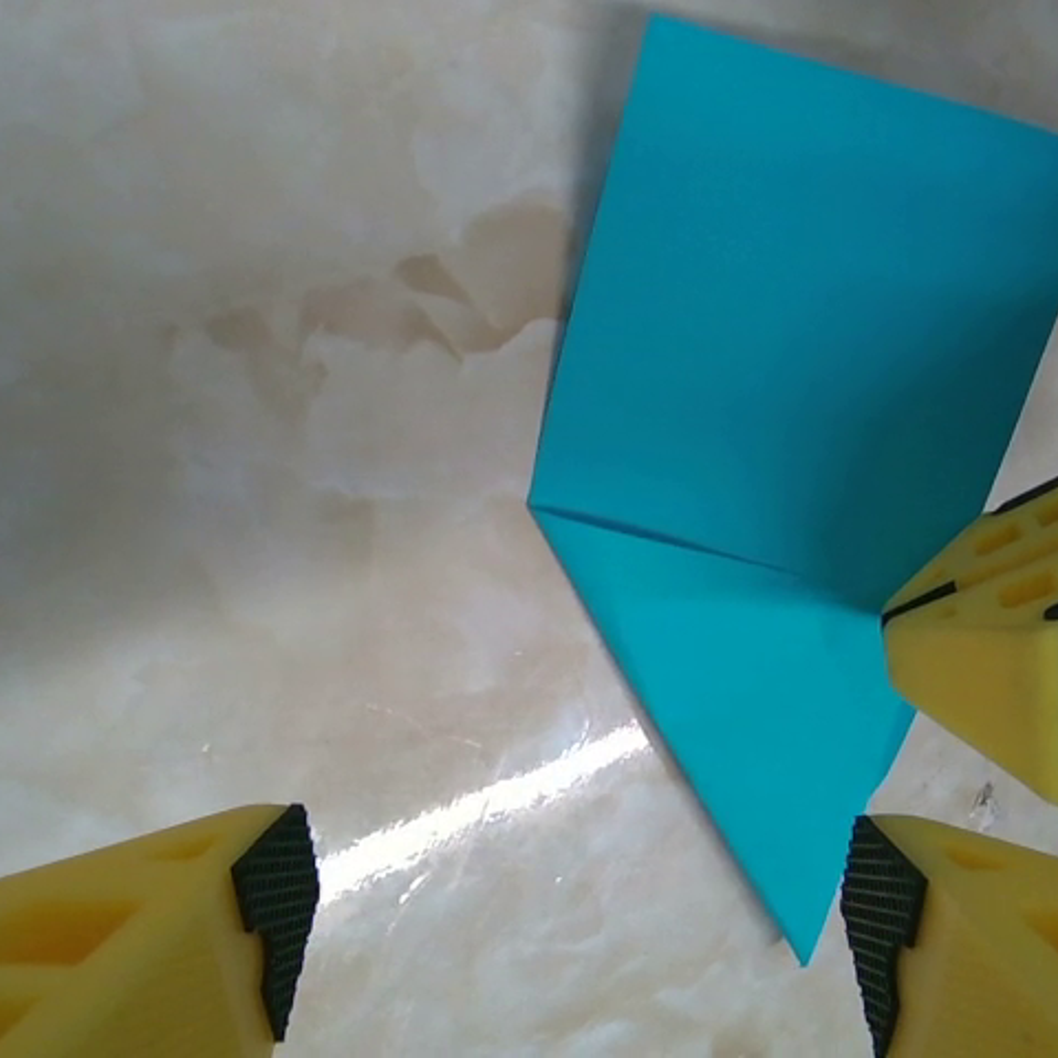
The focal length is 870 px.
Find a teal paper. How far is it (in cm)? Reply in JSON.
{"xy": [832, 263], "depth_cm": 17.7}
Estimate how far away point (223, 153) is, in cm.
14.6
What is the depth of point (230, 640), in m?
0.150
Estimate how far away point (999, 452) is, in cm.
18.7
